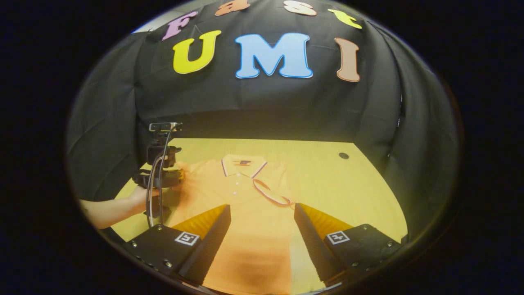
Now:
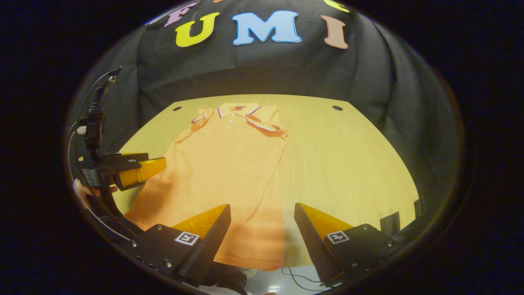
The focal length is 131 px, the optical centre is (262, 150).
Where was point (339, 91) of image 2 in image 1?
[346, 132]
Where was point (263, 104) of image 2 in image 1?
[269, 159]
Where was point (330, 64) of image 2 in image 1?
[340, 104]
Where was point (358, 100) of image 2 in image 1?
[364, 140]
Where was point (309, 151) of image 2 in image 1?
hidden
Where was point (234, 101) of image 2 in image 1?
[238, 152]
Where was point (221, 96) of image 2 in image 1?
[223, 138]
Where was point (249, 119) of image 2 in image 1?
[256, 183]
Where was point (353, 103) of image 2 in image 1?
[358, 143]
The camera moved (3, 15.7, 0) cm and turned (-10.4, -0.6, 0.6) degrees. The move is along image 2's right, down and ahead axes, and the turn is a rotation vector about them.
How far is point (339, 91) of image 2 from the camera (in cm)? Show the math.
In image 1: (346, 132)
Lens distortion: too large to triangulate
Depth by eye ≈ 58.5 cm
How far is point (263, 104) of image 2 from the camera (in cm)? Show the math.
In image 1: (269, 159)
Lens distortion: too large to triangulate
Depth by eye ≈ 54.1 cm
